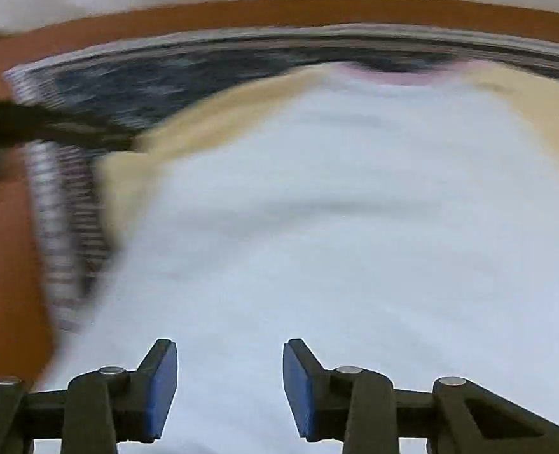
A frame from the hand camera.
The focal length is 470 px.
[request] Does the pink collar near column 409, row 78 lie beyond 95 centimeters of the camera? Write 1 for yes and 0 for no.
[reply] 0
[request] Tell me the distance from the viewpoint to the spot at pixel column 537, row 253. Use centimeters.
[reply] 26.2 centimeters.
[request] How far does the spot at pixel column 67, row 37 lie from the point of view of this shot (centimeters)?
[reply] 66.6 centimeters.
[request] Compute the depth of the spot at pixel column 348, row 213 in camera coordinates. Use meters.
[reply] 0.317 meters.
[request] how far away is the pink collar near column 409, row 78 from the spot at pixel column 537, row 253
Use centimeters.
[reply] 19.3 centimeters.
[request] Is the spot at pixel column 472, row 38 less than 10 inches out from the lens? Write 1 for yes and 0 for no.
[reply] 0
